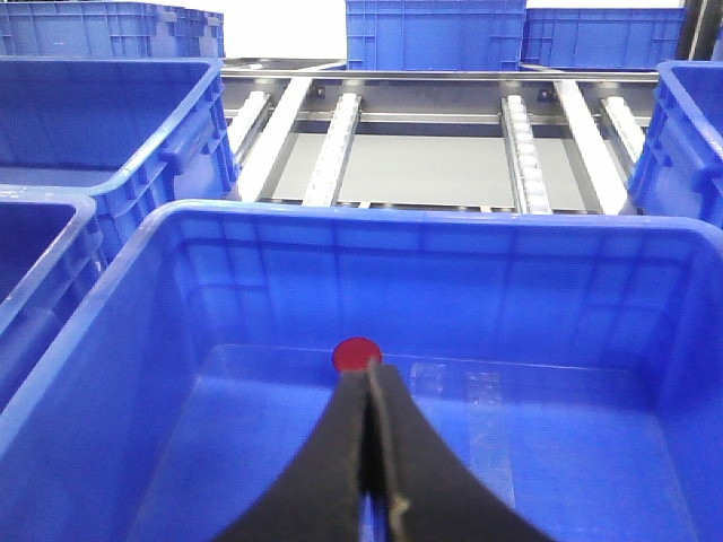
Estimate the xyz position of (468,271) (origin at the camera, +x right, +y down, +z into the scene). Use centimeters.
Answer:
(8.9, 1.1, 44.8)

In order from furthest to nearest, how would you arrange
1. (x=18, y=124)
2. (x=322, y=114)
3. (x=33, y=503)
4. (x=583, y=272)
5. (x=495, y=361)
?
1. (x=322, y=114)
2. (x=18, y=124)
3. (x=495, y=361)
4. (x=583, y=272)
5. (x=33, y=503)

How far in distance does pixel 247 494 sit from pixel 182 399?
106mm

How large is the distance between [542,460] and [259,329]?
26.7 centimetres

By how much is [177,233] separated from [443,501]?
0.416m

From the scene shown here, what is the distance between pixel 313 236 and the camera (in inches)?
17.52

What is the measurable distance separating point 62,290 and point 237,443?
0.181m

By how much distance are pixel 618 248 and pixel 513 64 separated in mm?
1061

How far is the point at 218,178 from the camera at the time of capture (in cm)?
71.8

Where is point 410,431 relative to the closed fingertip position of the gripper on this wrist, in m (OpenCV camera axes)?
(0.005, -0.005, -0.030)

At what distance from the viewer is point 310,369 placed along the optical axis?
20.23 inches

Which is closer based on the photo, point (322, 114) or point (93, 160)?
point (93, 160)

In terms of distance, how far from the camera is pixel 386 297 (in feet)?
1.562

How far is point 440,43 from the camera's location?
1355mm

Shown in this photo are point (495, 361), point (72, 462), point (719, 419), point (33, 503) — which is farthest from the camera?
point (495, 361)

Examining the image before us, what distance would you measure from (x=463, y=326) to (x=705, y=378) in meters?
0.180

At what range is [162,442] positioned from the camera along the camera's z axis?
1.471ft

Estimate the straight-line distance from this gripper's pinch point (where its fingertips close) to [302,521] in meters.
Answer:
0.052

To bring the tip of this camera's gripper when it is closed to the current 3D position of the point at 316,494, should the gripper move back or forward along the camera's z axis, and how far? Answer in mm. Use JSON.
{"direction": "back", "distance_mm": 45}

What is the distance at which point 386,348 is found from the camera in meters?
0.516

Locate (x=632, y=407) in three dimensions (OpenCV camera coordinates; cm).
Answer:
(23.1, 12.6, 47.2)

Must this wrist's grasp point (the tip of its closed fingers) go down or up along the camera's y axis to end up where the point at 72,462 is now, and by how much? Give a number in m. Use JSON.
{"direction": "down", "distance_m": 0.090}

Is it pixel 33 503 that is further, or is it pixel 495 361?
pixel 495 361

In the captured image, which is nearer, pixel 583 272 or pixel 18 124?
pixel 583 272

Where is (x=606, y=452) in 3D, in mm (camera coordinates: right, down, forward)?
(195, 153, 442)

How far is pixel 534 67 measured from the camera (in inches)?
54.84

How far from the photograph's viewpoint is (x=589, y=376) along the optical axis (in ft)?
1.630
